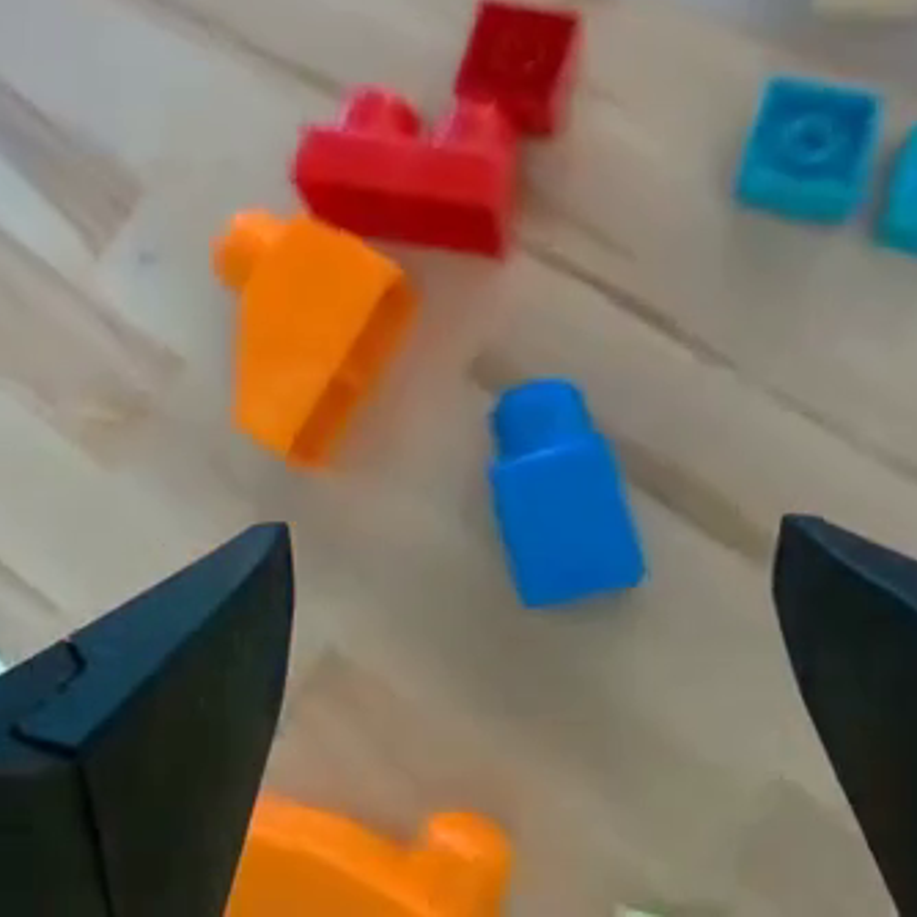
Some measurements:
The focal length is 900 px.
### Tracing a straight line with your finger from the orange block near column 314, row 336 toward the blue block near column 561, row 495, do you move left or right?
right

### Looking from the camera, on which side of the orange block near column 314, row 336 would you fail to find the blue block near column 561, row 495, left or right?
left

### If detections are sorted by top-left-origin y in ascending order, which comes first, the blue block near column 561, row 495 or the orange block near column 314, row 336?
the orange block

